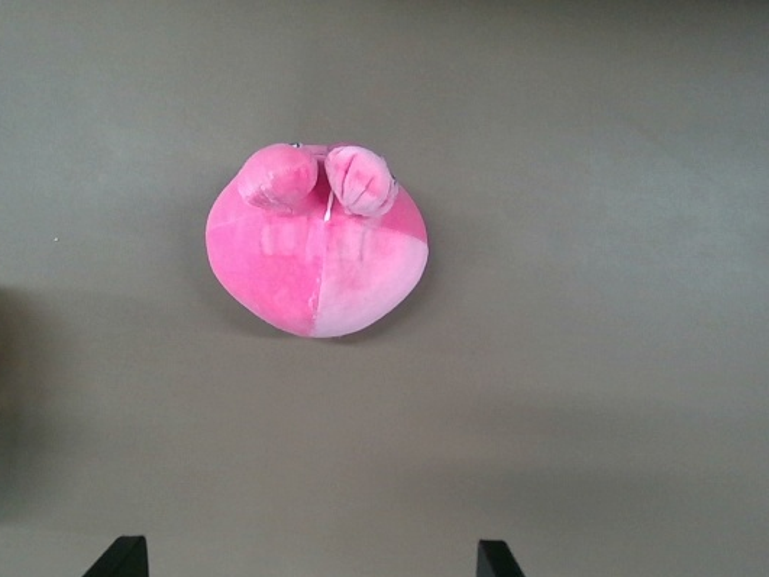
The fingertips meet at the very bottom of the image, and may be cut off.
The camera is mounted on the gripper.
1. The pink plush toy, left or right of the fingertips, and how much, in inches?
0.6 in to the left
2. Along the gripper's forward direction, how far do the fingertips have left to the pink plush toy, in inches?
10.5 in
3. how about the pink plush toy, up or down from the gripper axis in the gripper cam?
up
